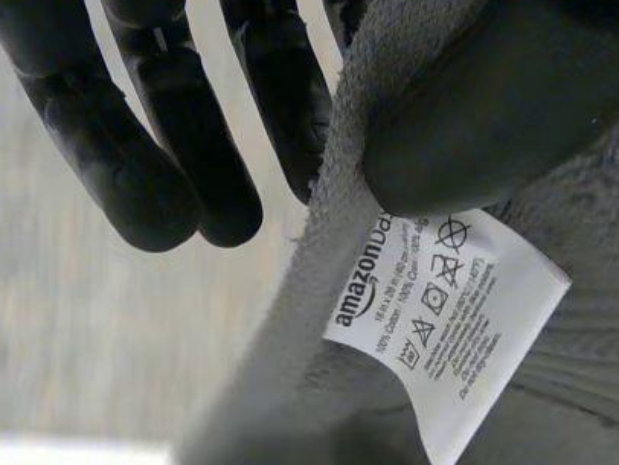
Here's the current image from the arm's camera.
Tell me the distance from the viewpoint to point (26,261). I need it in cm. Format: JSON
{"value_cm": 58.6}
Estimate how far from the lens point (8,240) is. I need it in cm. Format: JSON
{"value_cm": 58.4}
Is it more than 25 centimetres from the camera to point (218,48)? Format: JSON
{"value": true}
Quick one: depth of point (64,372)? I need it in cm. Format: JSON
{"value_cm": 59.1}
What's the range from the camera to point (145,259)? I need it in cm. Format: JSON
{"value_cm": 59.3}
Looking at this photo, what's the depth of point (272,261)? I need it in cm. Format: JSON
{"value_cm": 60.0}
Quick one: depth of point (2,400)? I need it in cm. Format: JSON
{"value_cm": 58.8}
